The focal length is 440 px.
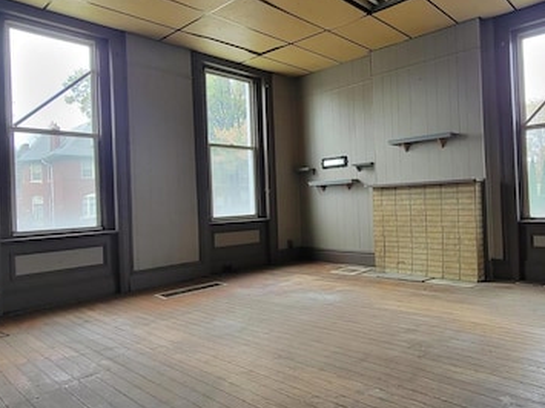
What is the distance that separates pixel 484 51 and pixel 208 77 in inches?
152

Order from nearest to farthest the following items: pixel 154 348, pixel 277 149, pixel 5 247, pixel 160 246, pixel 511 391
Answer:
pixel 511 391
pixel 154 348
pixel 5 247
pixel 160 246
pixel 277 149

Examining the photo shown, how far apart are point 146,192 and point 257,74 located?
8.81 ft

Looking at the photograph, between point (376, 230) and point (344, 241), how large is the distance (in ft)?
2.80

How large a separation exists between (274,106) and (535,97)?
3.94 metres

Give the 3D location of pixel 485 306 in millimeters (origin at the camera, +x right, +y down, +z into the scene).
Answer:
(1999, 954, 3892)

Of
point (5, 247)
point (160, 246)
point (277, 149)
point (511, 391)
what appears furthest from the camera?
point (277, 149)

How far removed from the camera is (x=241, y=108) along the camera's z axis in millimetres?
7036

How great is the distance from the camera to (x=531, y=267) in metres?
4.83

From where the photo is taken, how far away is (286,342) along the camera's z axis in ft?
10.7

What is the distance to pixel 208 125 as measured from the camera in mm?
6552

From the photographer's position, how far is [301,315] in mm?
4026

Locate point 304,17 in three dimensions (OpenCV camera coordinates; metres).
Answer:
(0.39, -2.19, 5.10)

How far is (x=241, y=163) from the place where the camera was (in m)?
7.03

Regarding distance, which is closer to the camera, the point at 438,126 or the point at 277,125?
the point at 438,126

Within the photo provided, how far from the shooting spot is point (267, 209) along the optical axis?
7.23m

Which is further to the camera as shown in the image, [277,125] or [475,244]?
[277,125]

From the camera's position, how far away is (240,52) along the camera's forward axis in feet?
20.8

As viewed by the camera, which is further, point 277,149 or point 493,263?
point 277,149

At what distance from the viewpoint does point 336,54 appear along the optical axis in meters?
6.38

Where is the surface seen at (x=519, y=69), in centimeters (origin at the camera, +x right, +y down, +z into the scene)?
(296, -161, 491)

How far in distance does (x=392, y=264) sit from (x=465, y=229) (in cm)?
120

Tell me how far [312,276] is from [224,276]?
1262 mm
